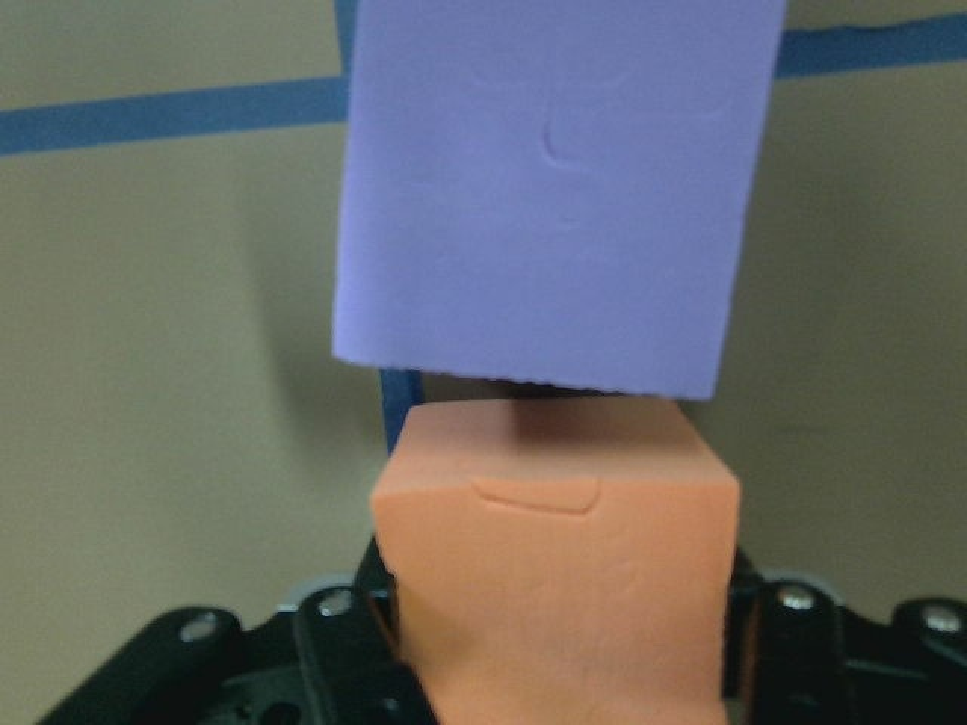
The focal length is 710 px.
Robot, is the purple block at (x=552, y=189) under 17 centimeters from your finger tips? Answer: Yes.
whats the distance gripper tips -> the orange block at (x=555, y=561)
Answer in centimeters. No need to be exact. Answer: 4 centimeters.
